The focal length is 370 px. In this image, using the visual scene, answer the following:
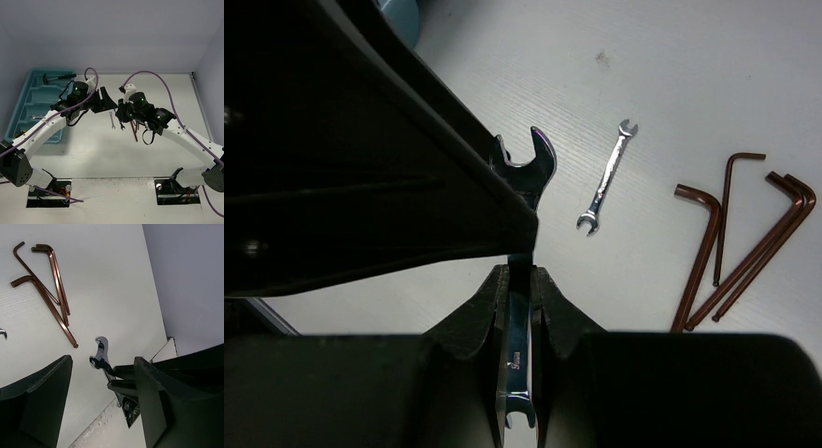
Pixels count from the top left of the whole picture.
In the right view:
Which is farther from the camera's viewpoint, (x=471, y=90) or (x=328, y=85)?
(x=471, y=90)

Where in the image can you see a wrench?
(528,166)

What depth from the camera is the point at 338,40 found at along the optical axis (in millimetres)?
70

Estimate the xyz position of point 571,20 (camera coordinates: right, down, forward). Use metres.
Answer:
(0.056, -0.218, 0.394)

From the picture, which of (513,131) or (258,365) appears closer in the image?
(258,365)

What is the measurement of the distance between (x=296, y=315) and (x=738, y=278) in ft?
1.553

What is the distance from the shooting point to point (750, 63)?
1.132 ft

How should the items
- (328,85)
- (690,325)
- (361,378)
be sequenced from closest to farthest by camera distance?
1. (361,378)
2. (328,85)
3. (690,325)

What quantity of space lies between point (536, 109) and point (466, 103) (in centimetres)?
8.1

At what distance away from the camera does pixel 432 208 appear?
9.7cm

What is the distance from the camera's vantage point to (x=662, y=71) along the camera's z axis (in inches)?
14.33

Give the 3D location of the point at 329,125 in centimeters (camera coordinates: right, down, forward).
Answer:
(-4.2, -2.2, 8.1)

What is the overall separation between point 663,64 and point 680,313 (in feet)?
0.793

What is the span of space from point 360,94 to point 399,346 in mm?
63

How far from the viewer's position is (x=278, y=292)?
0.287ft

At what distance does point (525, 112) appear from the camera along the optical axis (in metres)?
0.393

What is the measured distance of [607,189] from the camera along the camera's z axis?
361 mm

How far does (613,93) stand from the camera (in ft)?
1.225
